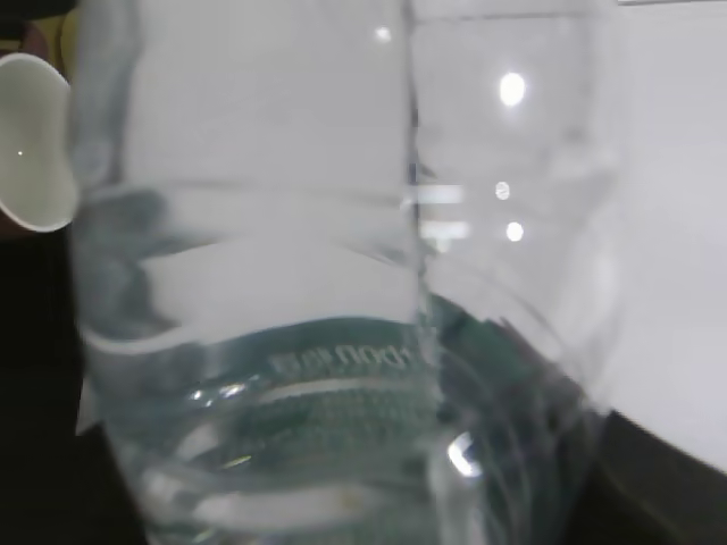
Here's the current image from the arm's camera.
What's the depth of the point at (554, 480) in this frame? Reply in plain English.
From the viewpoint of this photo, the point at (554, 480) is 7.5 centimeters away.
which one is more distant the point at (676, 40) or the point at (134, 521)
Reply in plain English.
Between the point at (676, 40) and the point at (134, 521), the object deeper in the scene is the point at (676, 40).
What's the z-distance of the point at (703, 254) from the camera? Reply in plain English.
The scene depth at the point at (703, 254) is 37.6 centimeters.
